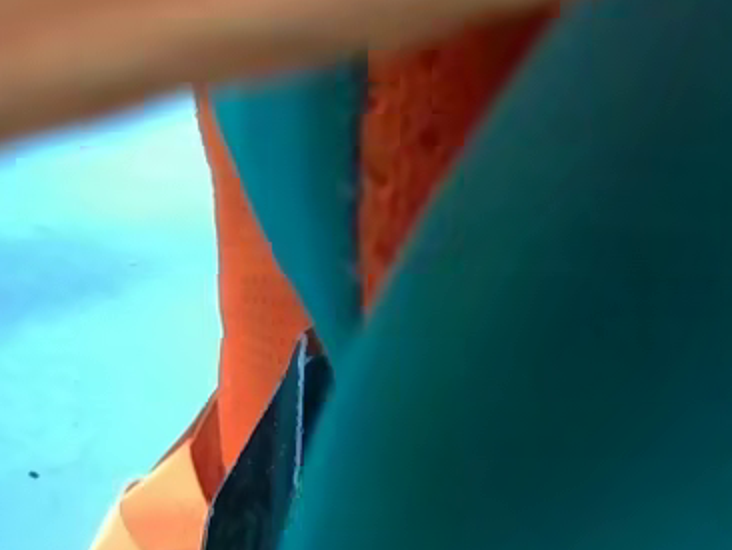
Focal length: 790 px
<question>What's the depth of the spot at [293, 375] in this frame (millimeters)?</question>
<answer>80 millimeters.</answer>
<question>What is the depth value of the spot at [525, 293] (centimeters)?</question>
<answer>5.5 centimeters.</answer>
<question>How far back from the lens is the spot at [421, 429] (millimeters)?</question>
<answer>61 millimeters.</answer>
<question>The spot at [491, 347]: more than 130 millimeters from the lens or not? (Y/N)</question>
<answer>N.</answer>
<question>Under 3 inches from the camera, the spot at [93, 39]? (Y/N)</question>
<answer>Y.</answer>
